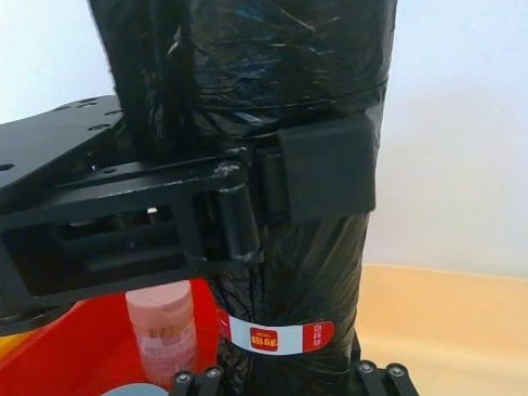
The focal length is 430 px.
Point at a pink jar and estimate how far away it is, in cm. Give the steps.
Position in the image: (161, 311)
Endpoints: (137, 342), (195, 331)
Size in the image = sqrt((195 - 137)^2 + (342 - 331)^2) = 59 px
Physical size: about 4.4 cm
Depth = focal length * physical size / size in the image = 430 * 4.4 / 59 = 32.1 cm
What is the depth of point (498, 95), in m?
0.34
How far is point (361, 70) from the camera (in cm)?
8.3
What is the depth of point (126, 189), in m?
0.07
